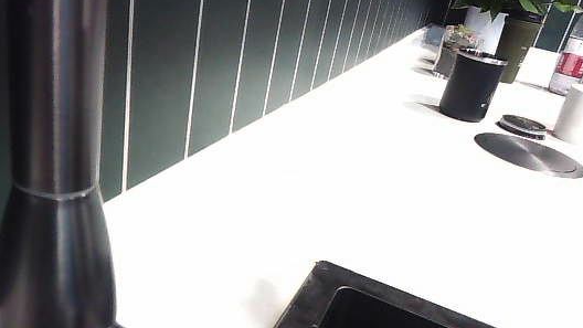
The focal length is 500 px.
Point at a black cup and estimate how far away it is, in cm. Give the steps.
Location: (473, 85)
Opposite edges: (449, 78), (493, 94)
Size in the image = sqrt((493 - 449)^2 + (94 - 78)^2) = 47 px
True size: about 7.8 cm
Depth = focal length * true size / size in the image = 500 * 7.8 / 47 = 83.0 cm
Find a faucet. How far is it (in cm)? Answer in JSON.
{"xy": [55, 161], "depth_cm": 13.9}
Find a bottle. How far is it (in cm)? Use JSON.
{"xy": [579, 51], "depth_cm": 127.0}
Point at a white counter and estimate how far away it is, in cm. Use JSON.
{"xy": [352, 194], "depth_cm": 53.2}
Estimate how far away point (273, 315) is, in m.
0.339
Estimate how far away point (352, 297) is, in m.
0.374
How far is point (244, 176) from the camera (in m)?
0.490
